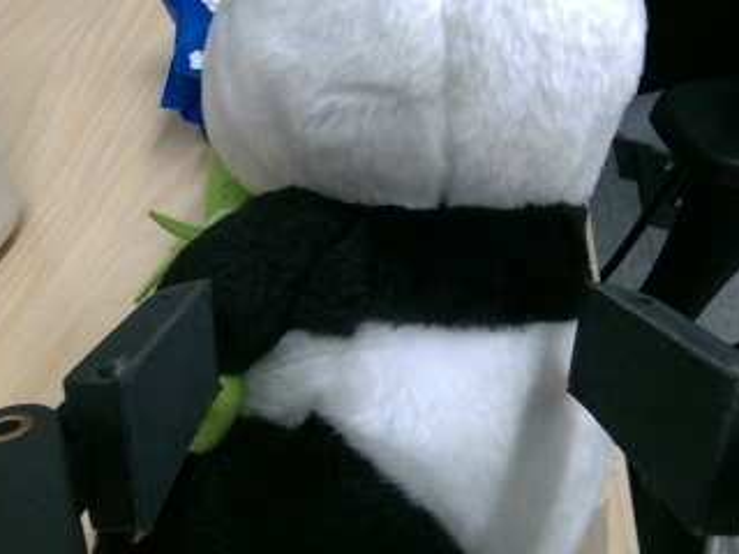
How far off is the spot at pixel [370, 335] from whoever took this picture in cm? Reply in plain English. The camera depth at the spot at pixel [370, 335] is 11.9 cm.
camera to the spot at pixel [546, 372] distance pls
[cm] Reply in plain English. The camera is separated from the spot at pixel [546, 372] by 12.9 cm.
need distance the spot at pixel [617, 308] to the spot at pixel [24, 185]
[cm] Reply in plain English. The real-world distance between the spot at pixel [617, 308] and the spot at pixel [24, 185] is approximately 29.7 cm.
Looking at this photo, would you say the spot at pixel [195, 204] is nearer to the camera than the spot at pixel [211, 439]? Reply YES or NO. NO
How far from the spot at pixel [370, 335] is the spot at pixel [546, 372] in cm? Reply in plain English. A straight line from the spot at pixel [546, 372] to the spot at pixel [370, 335] would be 4.7 cm long.
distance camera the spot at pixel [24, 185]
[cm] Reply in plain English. The distance from the camera to the spot at pixel [24, 185] is 26.6 cm.
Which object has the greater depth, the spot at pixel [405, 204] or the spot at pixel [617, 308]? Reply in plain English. Looking at the spot at pixel [405, 204] and the spot at pixel [617, 308], the one further back is the spot at pixel [405, 204].
